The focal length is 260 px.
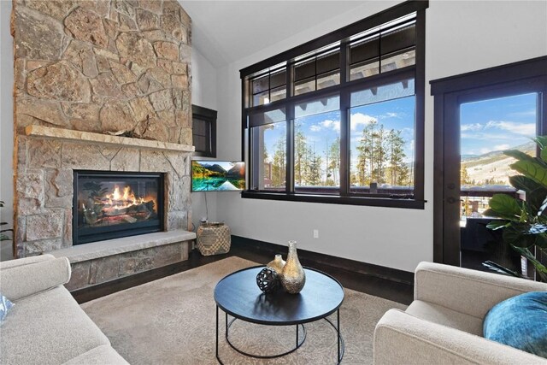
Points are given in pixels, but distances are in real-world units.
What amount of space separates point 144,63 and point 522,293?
423 cm

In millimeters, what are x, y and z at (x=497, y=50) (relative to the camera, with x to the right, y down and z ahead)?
(2014, -1181, 2346)

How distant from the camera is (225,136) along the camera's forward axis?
4816 mm

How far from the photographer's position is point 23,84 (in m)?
2.56

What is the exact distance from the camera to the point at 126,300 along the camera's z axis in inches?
95.2

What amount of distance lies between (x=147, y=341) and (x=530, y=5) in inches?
157

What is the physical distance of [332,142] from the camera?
3.62 metres

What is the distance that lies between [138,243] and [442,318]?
9.99ft

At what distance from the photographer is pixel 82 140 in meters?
2.79

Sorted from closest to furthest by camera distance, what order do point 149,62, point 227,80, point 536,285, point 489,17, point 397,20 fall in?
point 536,285, point 489,17, point 397,20, point 149,62, point 227,80

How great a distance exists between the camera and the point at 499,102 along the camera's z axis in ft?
7.89

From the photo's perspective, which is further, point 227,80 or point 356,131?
point 227,80

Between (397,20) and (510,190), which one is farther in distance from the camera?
(397,20)

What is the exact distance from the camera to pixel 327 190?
3.69m

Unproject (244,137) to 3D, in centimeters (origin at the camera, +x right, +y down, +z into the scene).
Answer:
(-51, -79, 454)

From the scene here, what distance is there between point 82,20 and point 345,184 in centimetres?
365

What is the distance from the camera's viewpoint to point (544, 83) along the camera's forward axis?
7.10ft

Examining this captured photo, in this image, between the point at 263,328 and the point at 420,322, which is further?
the point at 263,328

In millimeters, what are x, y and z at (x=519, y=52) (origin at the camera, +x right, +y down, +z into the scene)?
(2117, -1119, 2252)

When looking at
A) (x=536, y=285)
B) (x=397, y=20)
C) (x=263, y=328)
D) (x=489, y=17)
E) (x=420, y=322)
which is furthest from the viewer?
(x=397, y=20)

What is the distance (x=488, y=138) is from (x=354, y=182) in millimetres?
1401

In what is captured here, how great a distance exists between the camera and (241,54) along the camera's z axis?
14.5 feet

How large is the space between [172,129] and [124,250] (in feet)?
5.65
